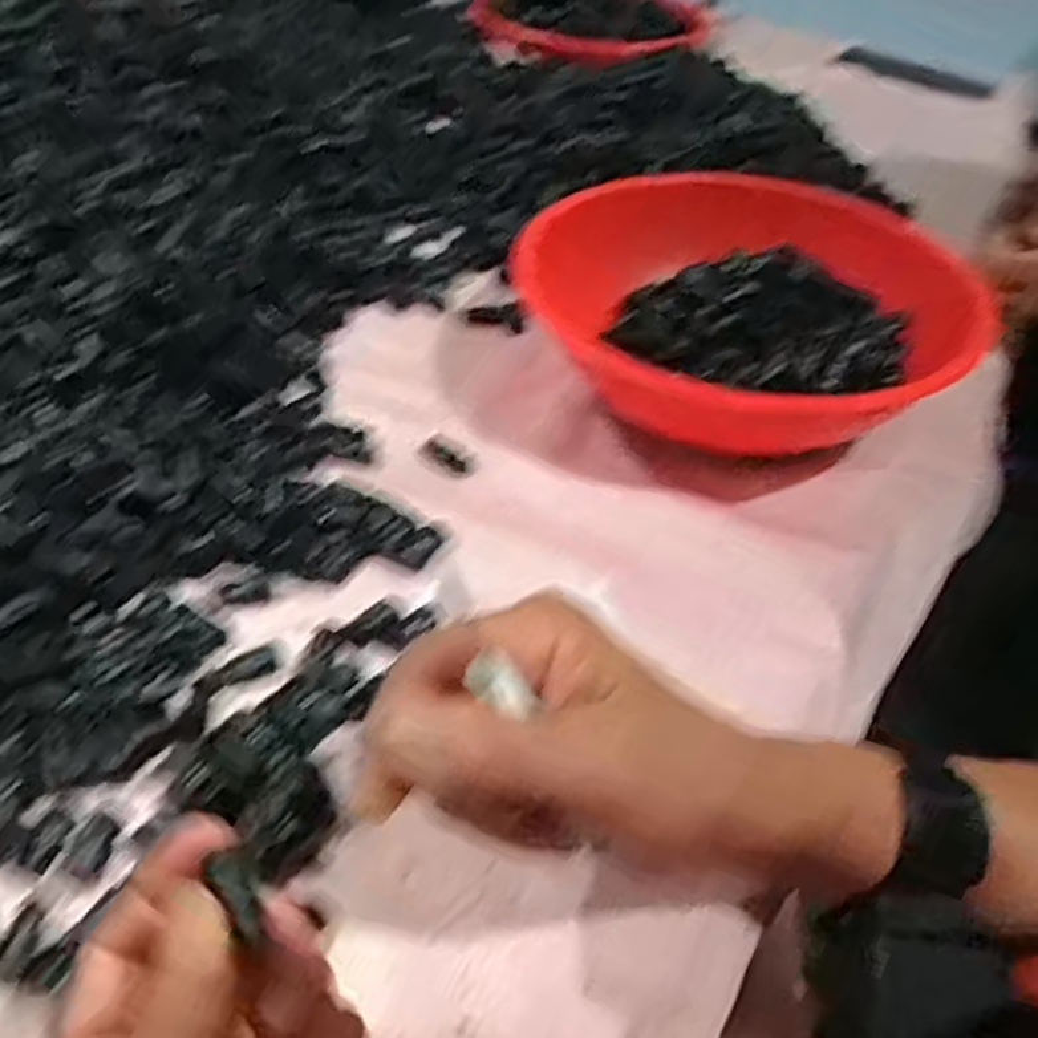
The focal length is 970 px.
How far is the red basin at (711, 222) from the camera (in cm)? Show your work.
Opposite edges: (518, 299), (996, 299)
Physical span ≈ 29.0 cm
Apparent span = 996 - 518 = 478 px
Depth = focal length · physical span / apparent span = 970 · 29.0 / 478 = 58.8 cm
